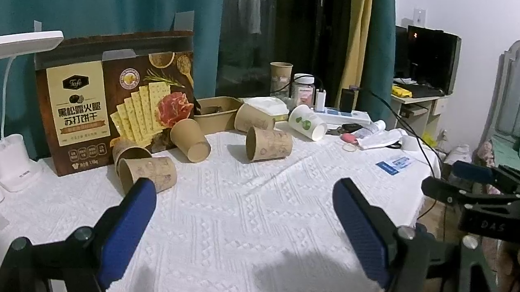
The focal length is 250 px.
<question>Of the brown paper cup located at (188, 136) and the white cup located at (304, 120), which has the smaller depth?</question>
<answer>brown paper cup</answer>
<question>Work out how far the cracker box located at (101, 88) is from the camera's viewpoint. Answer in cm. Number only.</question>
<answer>41.6</answer>
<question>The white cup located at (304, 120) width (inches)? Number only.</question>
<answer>2.5</answer>
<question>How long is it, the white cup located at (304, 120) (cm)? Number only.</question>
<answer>10.2</answer>
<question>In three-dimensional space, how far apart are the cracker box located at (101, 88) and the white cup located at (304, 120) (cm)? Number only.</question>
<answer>46.7</answer>
